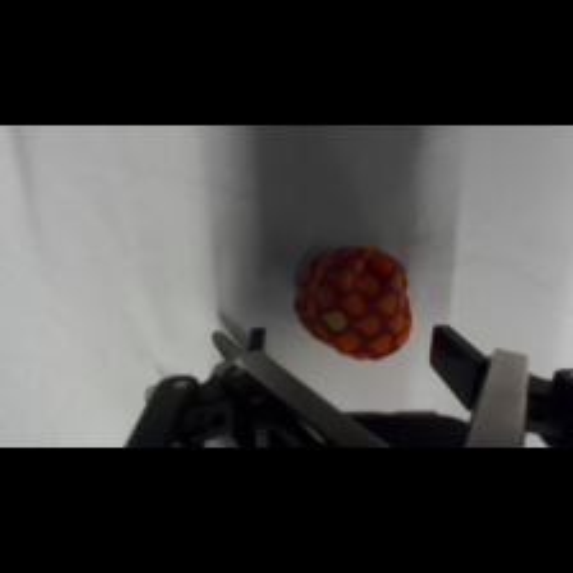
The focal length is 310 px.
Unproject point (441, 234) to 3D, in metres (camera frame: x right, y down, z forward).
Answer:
(0.099, -0.037, 0.200)

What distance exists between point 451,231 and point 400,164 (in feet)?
0.178

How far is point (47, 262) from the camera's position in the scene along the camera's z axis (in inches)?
7.86

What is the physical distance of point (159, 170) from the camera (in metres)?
0.189

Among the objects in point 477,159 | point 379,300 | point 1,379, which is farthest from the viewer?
point 1,379

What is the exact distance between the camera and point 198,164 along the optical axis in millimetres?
189

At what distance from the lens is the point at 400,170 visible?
19.1cm

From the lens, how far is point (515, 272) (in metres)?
0.206

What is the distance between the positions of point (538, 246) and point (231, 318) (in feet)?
0.682

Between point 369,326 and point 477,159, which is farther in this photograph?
point 477,159

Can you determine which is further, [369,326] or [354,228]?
[354,228]

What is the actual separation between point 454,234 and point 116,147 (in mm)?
217

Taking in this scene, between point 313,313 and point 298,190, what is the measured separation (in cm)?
8.0

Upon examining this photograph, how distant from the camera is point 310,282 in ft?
0.574

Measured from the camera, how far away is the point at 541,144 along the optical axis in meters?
0.190

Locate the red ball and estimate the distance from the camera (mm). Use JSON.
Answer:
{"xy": [354, 303], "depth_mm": 156}

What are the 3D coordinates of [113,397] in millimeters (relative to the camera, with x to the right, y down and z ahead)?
(-124, 77, 220)

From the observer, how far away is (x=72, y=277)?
202mm
